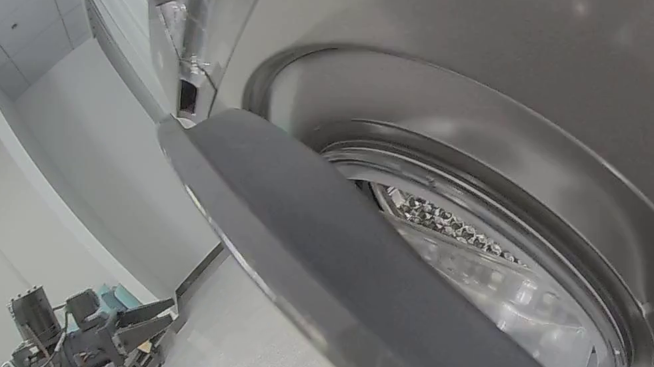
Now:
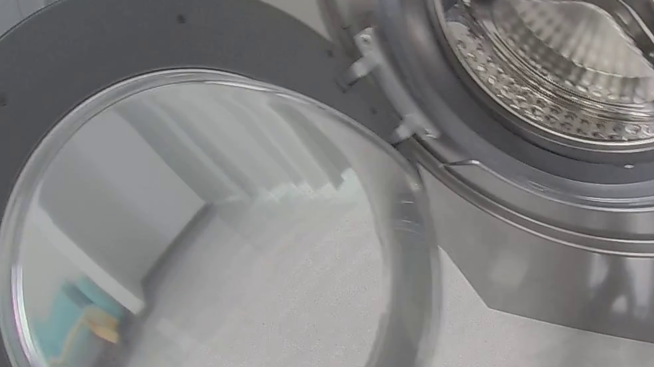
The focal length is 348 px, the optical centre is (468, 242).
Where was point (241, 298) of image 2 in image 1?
[264, 328]
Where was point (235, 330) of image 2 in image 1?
[257, 359]
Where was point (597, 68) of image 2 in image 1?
hidden
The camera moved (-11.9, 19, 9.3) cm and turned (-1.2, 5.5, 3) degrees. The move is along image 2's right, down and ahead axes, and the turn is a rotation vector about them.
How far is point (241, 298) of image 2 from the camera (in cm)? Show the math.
Same point in image 1: (264, 328)
Lens distortion: too large to triangulate
Depth by eye ≈ 124.6 cm
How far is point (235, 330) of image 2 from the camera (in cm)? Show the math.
Same point in image 1: (257, 359)
Lens distortion: too large to triangulate
Depth by eye ≈ 112.3 cm
